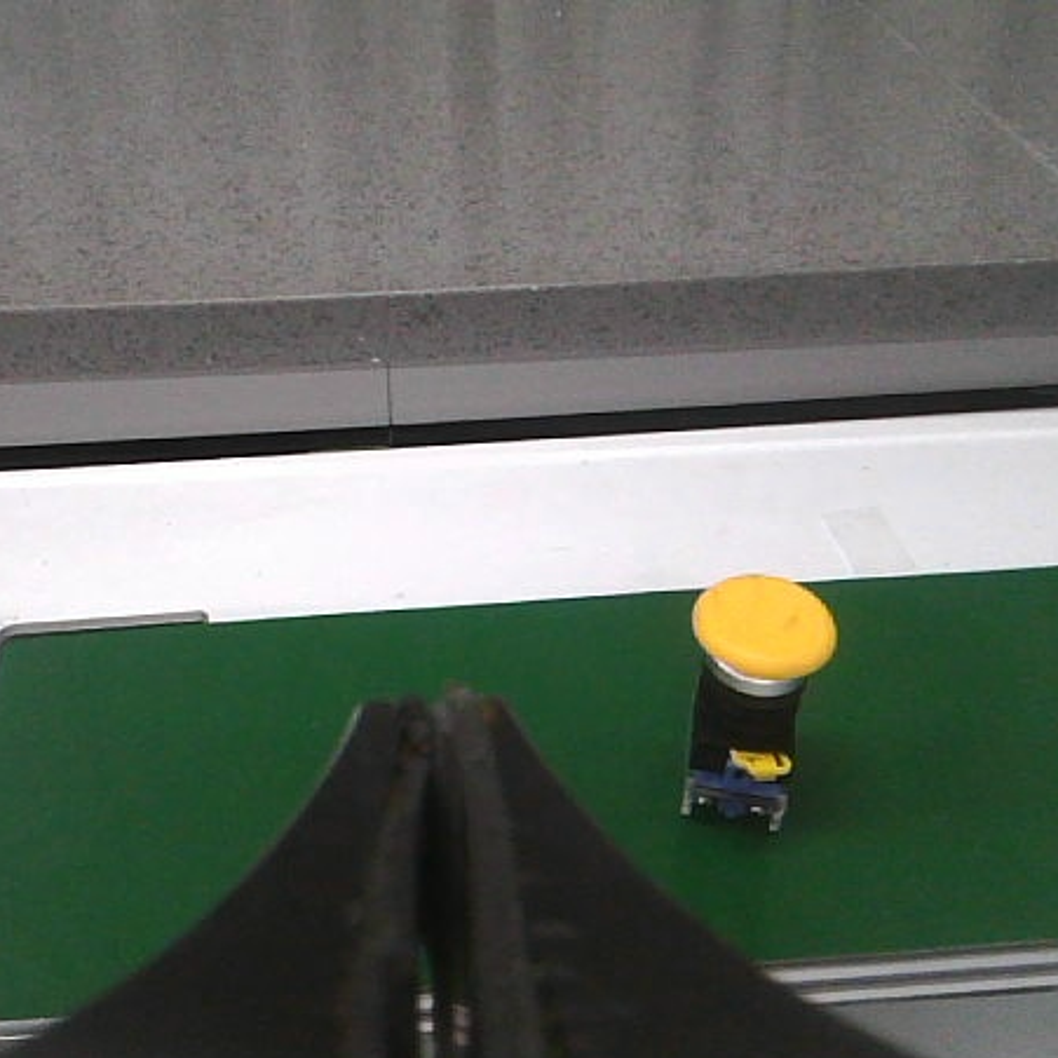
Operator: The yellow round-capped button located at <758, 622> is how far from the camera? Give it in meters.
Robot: 0.328 m
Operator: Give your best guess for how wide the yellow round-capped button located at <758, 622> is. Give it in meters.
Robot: 0.039 m
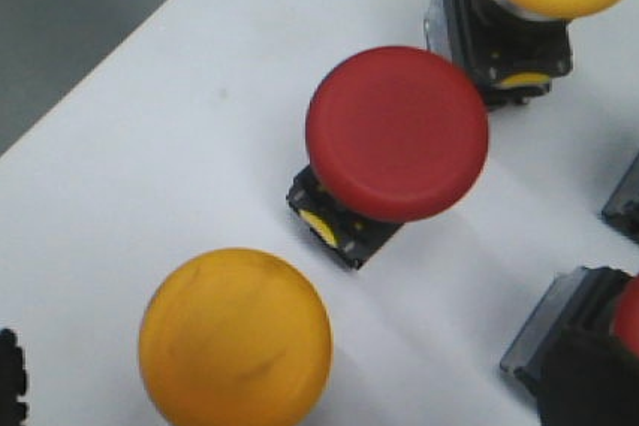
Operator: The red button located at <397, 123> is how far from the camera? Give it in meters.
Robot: 0.152 m
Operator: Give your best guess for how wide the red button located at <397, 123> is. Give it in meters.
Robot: 0.037 m
